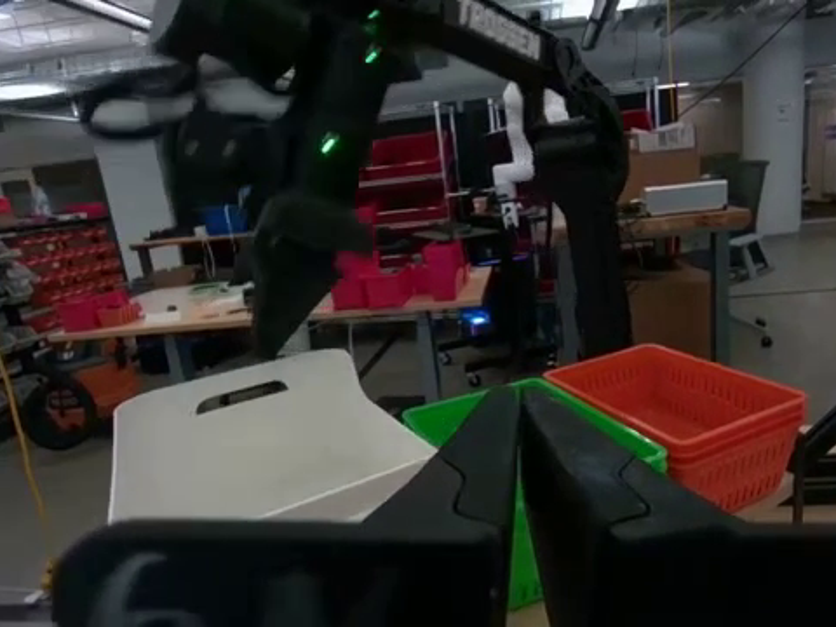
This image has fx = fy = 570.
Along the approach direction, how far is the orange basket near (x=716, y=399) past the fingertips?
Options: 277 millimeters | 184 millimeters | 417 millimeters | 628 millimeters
277 millimeters

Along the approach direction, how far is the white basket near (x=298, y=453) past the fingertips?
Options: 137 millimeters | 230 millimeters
230 millimeters

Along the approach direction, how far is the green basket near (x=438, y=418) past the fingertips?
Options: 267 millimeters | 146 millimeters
267 millimeters

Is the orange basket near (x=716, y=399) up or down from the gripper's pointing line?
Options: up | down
down

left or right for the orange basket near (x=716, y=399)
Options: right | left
right

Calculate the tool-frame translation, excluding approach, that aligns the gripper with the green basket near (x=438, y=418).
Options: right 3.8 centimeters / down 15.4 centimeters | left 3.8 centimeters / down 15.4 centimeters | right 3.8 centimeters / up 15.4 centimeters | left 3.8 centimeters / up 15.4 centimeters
left 3.8 centimeters / down 15.4 centimeters

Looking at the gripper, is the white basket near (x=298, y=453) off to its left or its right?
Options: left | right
left

